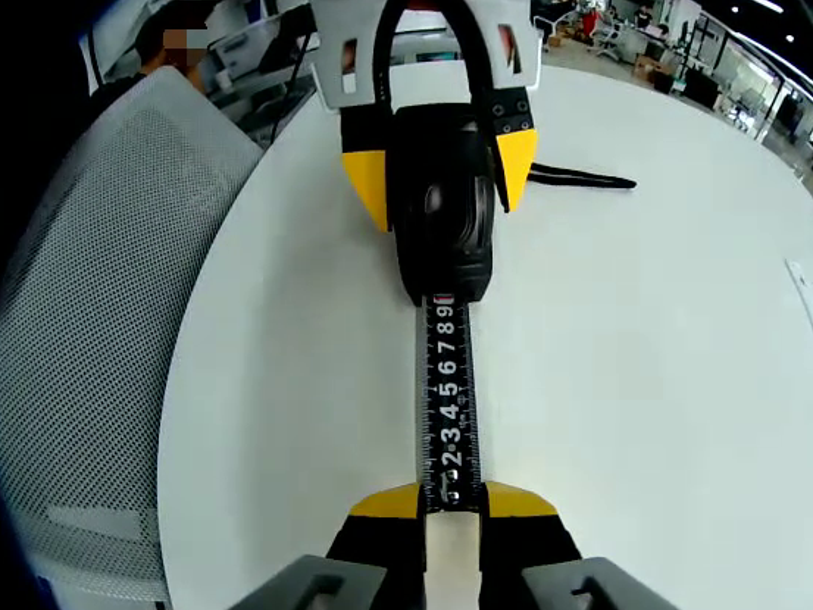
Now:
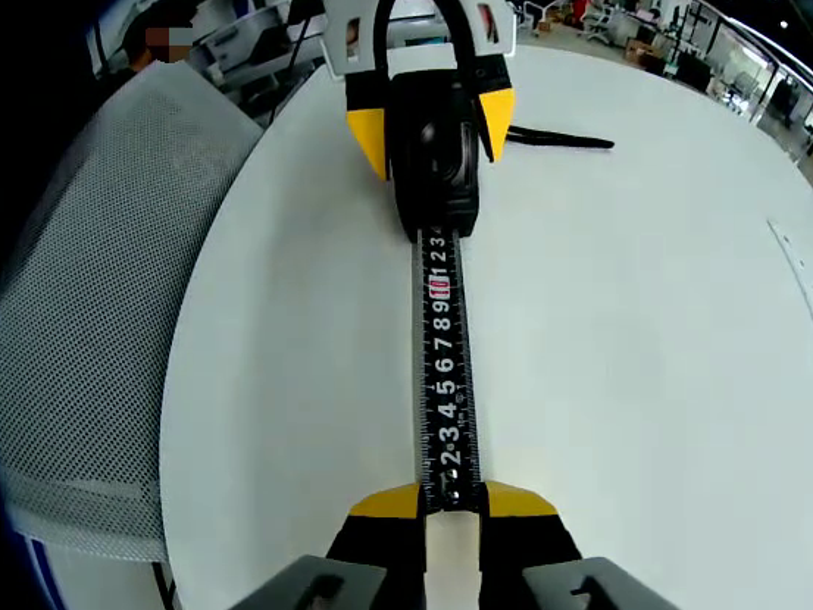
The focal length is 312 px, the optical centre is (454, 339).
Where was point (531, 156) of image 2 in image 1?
[550, 195]
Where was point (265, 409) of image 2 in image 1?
[261, 473]
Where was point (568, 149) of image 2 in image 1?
[588, 188]
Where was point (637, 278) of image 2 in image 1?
[656, 341]
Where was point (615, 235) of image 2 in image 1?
[635, 291]
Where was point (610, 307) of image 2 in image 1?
[628, 377]
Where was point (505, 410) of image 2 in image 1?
hidden
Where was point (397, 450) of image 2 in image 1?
hidden
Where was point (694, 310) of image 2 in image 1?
[711, 373]
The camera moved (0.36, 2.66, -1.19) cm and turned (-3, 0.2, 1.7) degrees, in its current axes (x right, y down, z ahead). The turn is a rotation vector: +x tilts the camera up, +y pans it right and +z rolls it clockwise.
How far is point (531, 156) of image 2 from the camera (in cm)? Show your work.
Same point in image 1: (550, 195)
Lens distortion: too large to triangulate
Depth by eye: about 20.4 cm
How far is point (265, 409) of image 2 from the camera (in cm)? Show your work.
Same point in image 1: (261, 473)
Lens distortion: too large to triangulate
Depth by eye: about 13.7 cm
